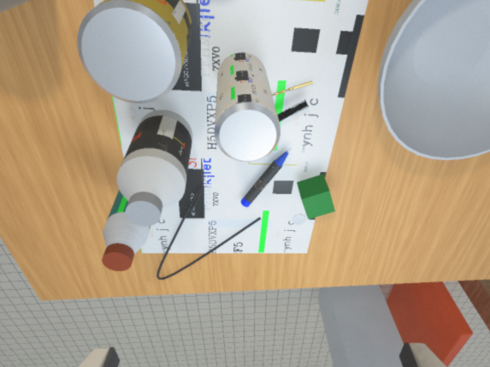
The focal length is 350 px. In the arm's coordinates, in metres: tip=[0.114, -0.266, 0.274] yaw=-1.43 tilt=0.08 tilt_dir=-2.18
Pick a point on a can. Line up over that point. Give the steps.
Can: pixel (245, 109)
Spot straight below the gripper: (241, 120)
Error right in the picture ≈ 0.003 m
Error up in the picture ≈ 0.009 m
Picture right, in the arm's axes = (cos(yaw), sin(yaw)) = (cos(-1.43), sin(-1.43)) = (0.140, -0.990)
Picture up, in the arm's axes = (-sin(yaw), cos(yaw)) = (0.990, 0.140)
Move = error right × picture right + error up × picture up = 0.003 × (0.140, -0.990) + 0.009 × (0.990, 0.140) = (0.009, -0.002) m
Goal = tip + move = (0.114, -0.266) + (0.009, -0.002) = (0.123, -0.268) m
Length of the move = √(0.009² + (-0.002)²) = 0.009 m
Lined up to begin with (within 0.02 m)? 0.009 < 0.02, so yes
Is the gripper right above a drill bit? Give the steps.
Drill bit: pixel (294, 87)
Spot straight below the gripper: (241, 120)
Error right in the picture ≈ 0.063 m
Error up in the picture ≈ -0.028 m, ignoring height (the point only appears above the landing spot because of the viewpoint)
Picture right, in the arm's axes = (cos(yaw), sin(yaw)) = (cos(-1.43), sin(-1.43)) = (0.140, -0.990)
Picture up, in the arm's axes = (-sin(yaw), cos(yaw)) = (0.990, 0.140)
Move = error right × picture right + error up × picture up = 0.063 × (0.140, -0.990) + (-0.028) × (0.990, 0.140) = (-0.019, -0.066) m
Goal = tip + move = (0.114, -0.266) + (-0.019, -0.066) = (0.095, -0.332) m
Length of the move = √((-0.019)² + (-0.066)²) = 0.069 m
Lined up (within 0.02 m)? 0.069 ≥ 0.02, so no
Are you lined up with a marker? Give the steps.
Marker: pixel (264, 180)
Spot straight below the gripper: (241, 120)
Error right in the picture ≈ 0.028 m
Error up in the picture ≈ -0.145 m
Picture right, in the arm's axes = (cos(yaw), sin(yaw)) = (cos(-1.43), sin(-1.43)) = (0.140, -0.990)
Picture up, in the arm's axes = (-sin(yaw), cos(yaw)) = (0.990, 0.140)
Move = error right × picture right + error up × picture up = 0.028 × (0.140, -0.990) + (-0.145) × (0.990, 0.140) = (-0.140, -0.048) m
Goal = tip + move = (0.114, -0.266) + (-0.140, -0.048) = (-0.026, -0.314) m
Length of the move = √((-0.140)² + (-0.048)²) = 0.148 m
Lined up (within 0.02 m)? 0.148 ≥ 0.02, so no
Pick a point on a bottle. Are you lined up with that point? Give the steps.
Bottle: pixel (156, 166)
Spot straight below the gripper: (241, 120)
Error right in the picture ≈ -0.081 m
Error up in the picture ≈ -0.055 m
Picture right, in the arm's axes = (cos(yaw), sin(yaw)) = (cos(-1.43), sin(-1.43)) = (0.140, -0.990)
Picture up, in the arm's axes = (-sin(yaw), cos(yaw)) = (0.990, 0.140)
Move = error right × picture right + error up × picture up = -0.081 × (0.140, -0.990) + (-0.055) × (0.990, 0.140) = (-0.066, 0.072) m
Goal = tip + move = (0.114, -0.266) + (-0.066, 0.072) = (0.048, -0.194) m
Length of the move = √((-0.066)² + 0.072²) = 0.098 m
Lined up (within 0.02 m)? 0.098 ≥ 0.02, so no
